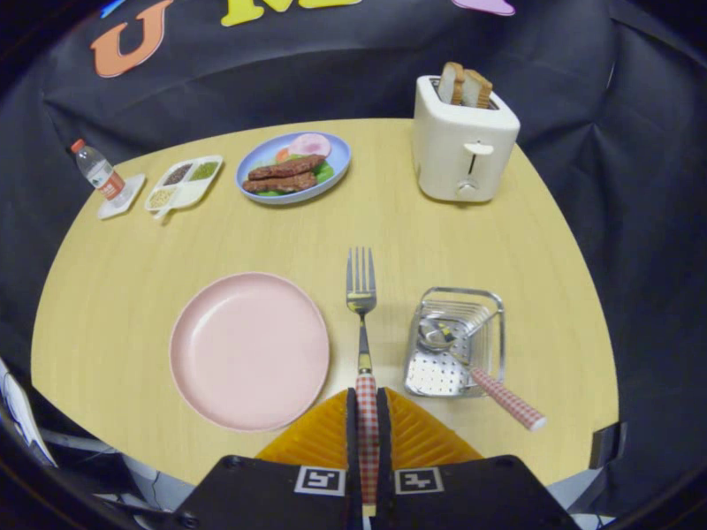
Depth to the white toaster at (463, 145), please. I need it in metres.
Answer: 0.304
Depth to the divided condiment tray at (183, 185), please. I need it in metres.
Answer: 0.463
Depth to the point at (265, 179), please. I need it in metres.
Answer: 0.433
